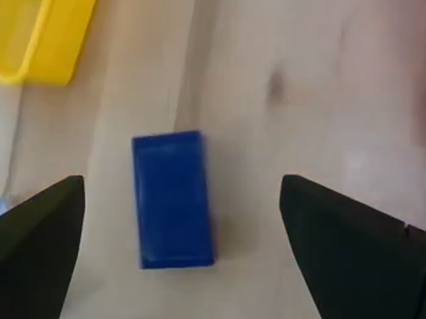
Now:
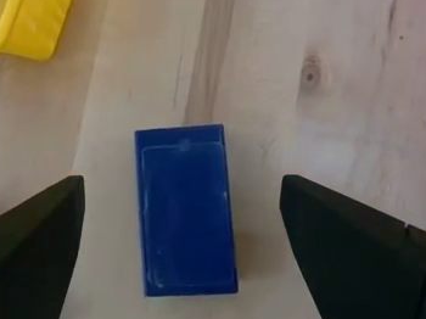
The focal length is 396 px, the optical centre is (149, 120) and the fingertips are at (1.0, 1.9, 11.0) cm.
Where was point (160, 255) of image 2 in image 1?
[152, 235]
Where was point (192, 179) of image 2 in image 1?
[176, 174]
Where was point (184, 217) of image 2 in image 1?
[169, 204]
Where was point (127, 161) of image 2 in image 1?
[126, 161]
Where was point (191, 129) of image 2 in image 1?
[175, 135]
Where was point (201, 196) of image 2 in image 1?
[184, 187]
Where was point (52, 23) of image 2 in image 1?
[69, 56]
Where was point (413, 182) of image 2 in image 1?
[365, 172]
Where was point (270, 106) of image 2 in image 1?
[244, 113]
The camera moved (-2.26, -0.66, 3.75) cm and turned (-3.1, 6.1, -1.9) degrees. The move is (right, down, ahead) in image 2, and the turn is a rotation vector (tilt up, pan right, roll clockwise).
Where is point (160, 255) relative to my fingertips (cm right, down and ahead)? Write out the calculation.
In image 1: (152, 235)
Lens distortion: small
Corrected for the turn = (152, 235) rotated by (3.1, -6.1, 1.9) degrees = (107, 212)
Parallax in x = 107 - 160 = -53 px
Pixels from centre = 107 - 149 = -42 px
Depth = (focal length · move right - pixels from centre · move ahead) / parallax = (396 · (-2.26) - (-42) · 3.75) / (-53) = (-894.96 - (-157.5)) / (-53) = -737.46 / (-53) = 13.9 cm
Right of the camera = (x - centre x) · depth / focal length = (160 - 149) · 13.9 / 396 = 0.4 cm
Down from the camera = (y - centre y) · depth / focal length = (255 - 120) · 13.9 / 396 = 4.7 cm
From the fingertips = (right, down, depth) - fingertips = (0.4, 4.7, 13.9) - (1.0, 1.9, 11.0) = (-0.6, 2.8, 2.9) cm
Between the fingers? no
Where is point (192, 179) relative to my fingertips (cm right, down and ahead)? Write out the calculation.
In image 1: (176, 174)
Lens distortion: small
Corrected for the turn = (176, 174) rotated by (3.1, -6.1, 1.9) degrees = (132, 152)
Parallax in x = 132 - 192 = -60 px
Pixels from centre = 132 - 149 = -17 px
Depth = (focal length · move right - pixels from centre · move ahead) / parallax = (396 · (-2.26) - (-17) · 3.75) / (-60) = (-894.96 - (-63.75)) / (-60) = -831.21 / (-60) = 13.9 cm
Right of the camera = (x - centre x) · depth / focal length = (192 - 149) · 13.9 / 396 = 1.5 cm
Down from the camera = (y - centre y) · depth / focal length = (179 - 120) · 13.9 / 396 = 2.1 cm
From the fingertips = (right, down, depth) - fingertips = (1.5, 2.1, 13.9) - (1.0, 1.9, 11.0) = (0.5, 0.2, 2.9) cm
Between the fingers? no
